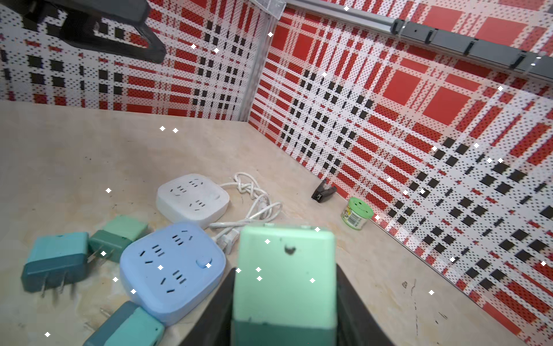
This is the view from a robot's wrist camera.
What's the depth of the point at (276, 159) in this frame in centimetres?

66.9

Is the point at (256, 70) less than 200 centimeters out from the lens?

yes

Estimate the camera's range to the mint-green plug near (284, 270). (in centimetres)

7.4

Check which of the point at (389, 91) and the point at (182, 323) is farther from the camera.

point at (389, 91)

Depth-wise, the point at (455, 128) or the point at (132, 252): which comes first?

point at (132, 252)

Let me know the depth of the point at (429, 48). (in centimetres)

47.6

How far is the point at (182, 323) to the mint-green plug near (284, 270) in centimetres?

21.2

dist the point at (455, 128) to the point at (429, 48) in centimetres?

19.8

